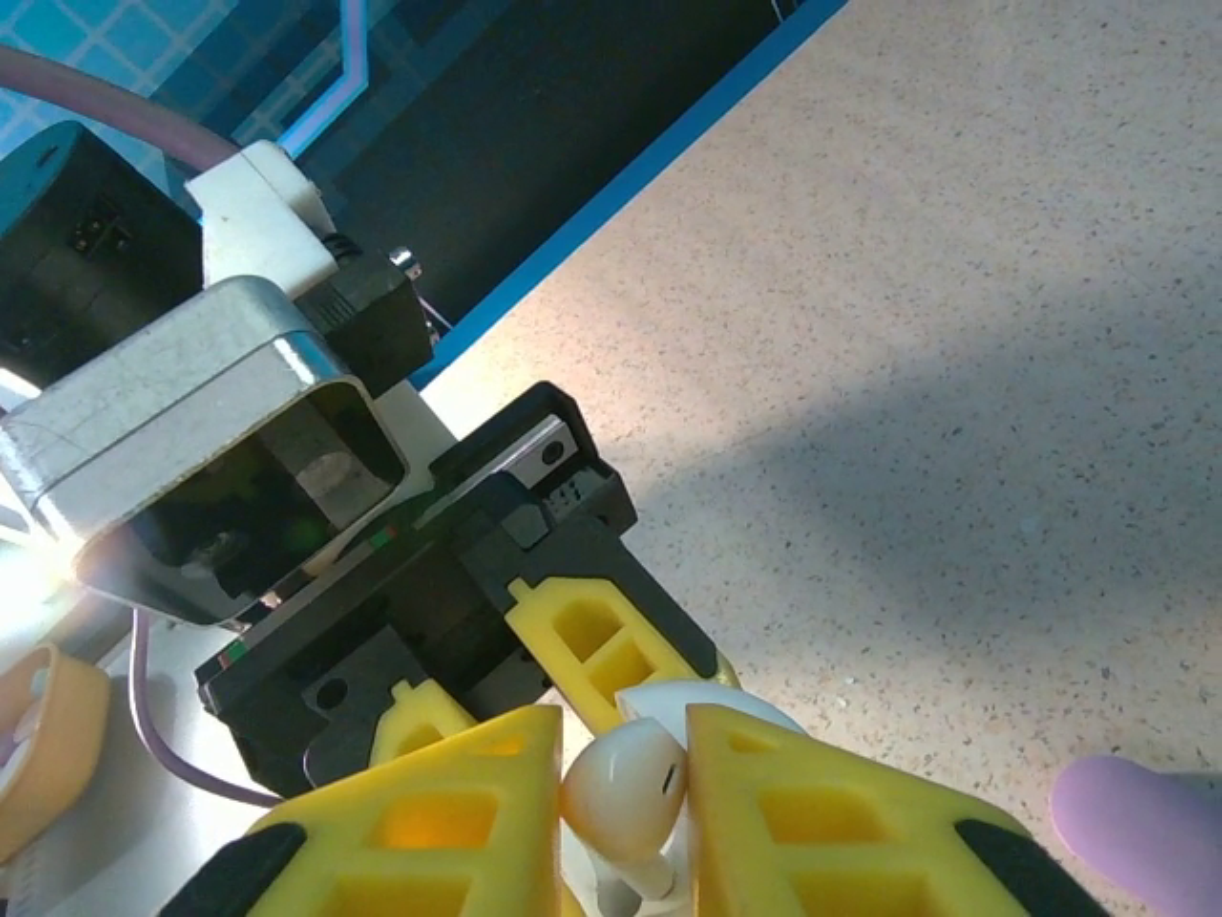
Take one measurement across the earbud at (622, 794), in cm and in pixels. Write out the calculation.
Physical size ≈ 1.6 cm
Edges: (614, 865), (632, 721)
Size in pixels = √((632 - 614)² + (865 - 721)²) = 145 px
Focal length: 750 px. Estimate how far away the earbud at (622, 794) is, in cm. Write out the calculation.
Distance from the camera = focal length × physical size / size in pixels = 750 × 1.6 / 145 = 8.3 cm
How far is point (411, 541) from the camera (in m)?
0.147
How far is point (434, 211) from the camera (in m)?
0.676
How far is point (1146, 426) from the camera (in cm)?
33.8
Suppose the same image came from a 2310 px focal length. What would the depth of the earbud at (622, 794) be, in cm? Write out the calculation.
Distance from the camera = focal length × physical size / size in pixels = 2310 × 1.6 / 145 = 25.5 cm
